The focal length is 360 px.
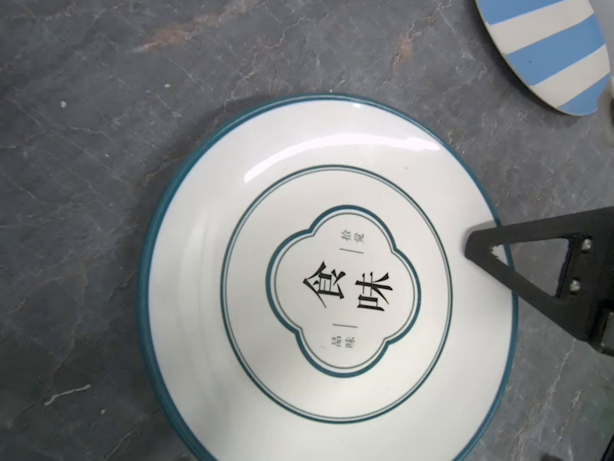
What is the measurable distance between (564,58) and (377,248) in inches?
12.56

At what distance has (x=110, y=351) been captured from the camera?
0.559 ft

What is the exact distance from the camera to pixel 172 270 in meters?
0.17

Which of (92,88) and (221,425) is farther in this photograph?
(92,88)

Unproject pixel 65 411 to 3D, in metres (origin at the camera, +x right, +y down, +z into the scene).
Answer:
(-0.095, 0.069, 0.160)

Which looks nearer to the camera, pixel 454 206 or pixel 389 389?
pixel 389 389

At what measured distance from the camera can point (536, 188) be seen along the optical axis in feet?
0.95

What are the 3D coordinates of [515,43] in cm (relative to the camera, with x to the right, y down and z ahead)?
(19.8, -16.4, 32.7)

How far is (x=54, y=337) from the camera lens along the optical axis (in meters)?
0.17

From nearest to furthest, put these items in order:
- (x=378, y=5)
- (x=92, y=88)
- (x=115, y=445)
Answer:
(x=115, y=445) → (x=92, y=88) → (x=378, y=5)

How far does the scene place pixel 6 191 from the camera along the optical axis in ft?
0.59

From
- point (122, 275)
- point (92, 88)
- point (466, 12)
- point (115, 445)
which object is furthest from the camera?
point (466, 12)

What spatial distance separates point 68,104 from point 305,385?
169 millimetres

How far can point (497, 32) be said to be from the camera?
0.32m

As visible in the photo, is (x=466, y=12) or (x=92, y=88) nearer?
(x=92, y=88)

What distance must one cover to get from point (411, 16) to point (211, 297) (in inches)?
10.16

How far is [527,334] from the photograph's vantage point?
0.24m

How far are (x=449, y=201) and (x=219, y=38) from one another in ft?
0.54

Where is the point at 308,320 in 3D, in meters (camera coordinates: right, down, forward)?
(0.002, 0.045, 0.191)

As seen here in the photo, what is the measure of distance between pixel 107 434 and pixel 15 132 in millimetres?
129

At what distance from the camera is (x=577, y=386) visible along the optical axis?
0.24m

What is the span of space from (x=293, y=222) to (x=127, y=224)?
3.04 inches

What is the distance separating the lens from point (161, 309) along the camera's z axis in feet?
0.56
